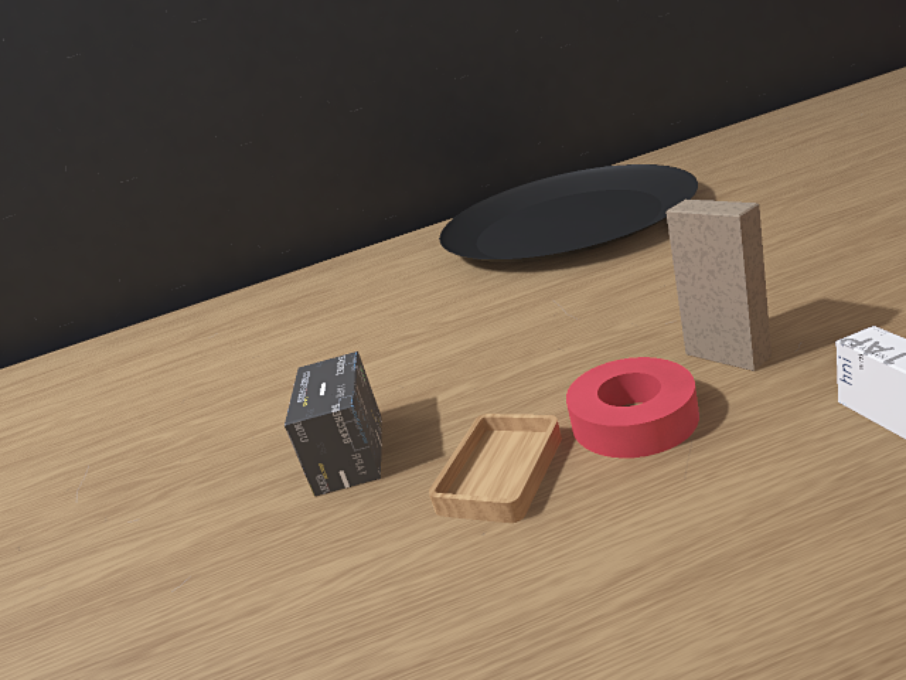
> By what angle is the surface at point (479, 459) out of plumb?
89°
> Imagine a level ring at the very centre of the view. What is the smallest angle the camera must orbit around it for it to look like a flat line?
25°
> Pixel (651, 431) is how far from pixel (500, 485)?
3.0 inches
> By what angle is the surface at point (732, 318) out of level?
90°
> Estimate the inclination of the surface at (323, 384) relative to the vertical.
90°
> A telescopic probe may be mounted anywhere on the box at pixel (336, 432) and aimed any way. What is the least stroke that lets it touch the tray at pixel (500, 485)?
1.7 inches
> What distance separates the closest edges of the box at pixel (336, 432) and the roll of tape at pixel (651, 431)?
4.1 inches
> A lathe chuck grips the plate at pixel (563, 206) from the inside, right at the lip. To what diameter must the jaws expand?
9.4 inches
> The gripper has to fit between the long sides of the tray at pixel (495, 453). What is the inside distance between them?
1.6 inches
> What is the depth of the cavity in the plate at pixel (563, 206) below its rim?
0.6 inches
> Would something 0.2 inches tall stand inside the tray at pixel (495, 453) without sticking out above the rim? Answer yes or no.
Yes
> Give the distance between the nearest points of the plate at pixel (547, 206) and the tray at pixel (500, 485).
8.4 inches
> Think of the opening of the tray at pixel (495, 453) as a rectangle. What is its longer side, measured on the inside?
2.5 inches
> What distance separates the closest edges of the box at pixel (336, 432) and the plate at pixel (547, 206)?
7.9 inches
